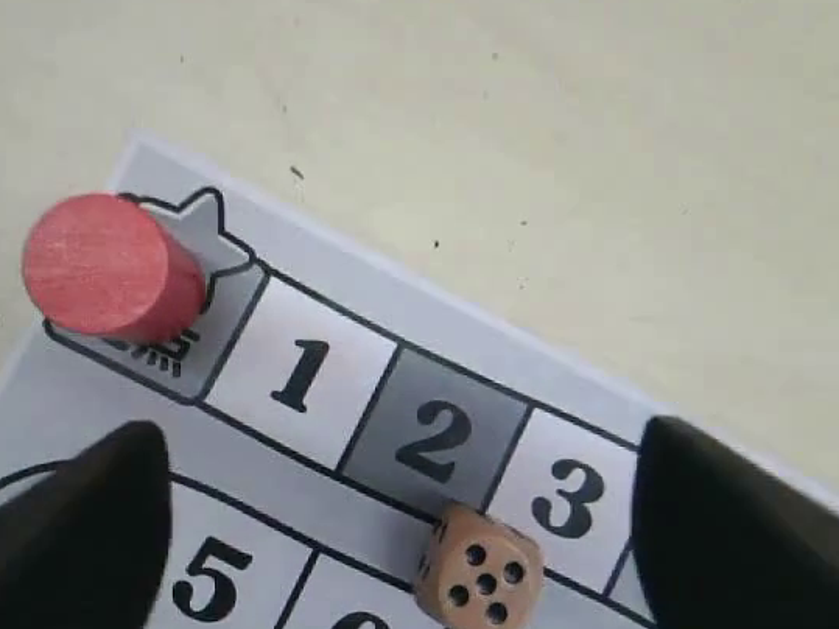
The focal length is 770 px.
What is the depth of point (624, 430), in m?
0.25
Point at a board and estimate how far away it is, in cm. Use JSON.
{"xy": [337, 400], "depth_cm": 24.0}
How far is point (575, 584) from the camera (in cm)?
9.6
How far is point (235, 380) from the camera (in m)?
0.24
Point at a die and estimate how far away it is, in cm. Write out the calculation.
Location: (478, 579)
Edge pixels: (426, 553), (534, 604)
Apparent span = √((534 - 426)² + (604 - 553)²) = 119 px
Physical span ≈ 3.2 cm
Depth = focal length · physical span / apparent span = 770 · 3.2 / 119 = 20.7 cm
